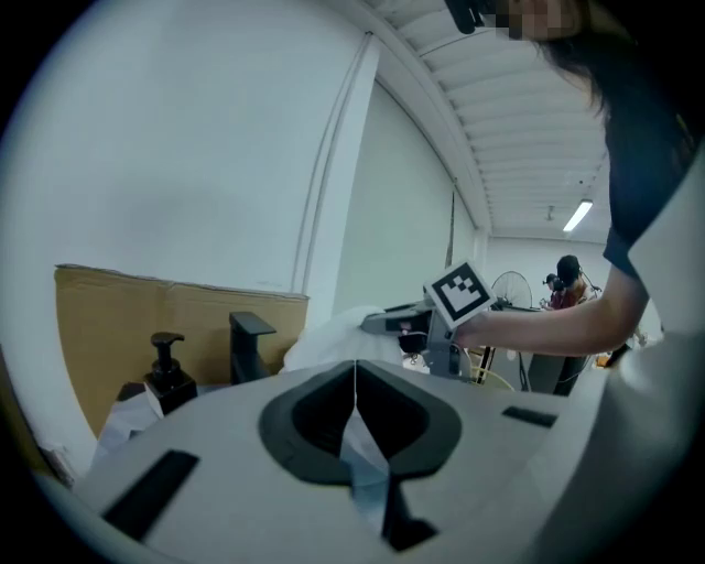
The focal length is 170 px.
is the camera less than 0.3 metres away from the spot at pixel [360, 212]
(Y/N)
N
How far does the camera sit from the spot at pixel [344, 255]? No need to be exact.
The spot at pixel [344, 255] sits about 0.71 metres away.
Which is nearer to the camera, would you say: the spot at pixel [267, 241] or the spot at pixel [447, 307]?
Going with the spot at pixel [447, 307].
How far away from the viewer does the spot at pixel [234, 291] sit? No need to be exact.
The depth is 0.30 metres.
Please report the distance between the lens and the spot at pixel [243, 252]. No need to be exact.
The depth is 0.33 metres.
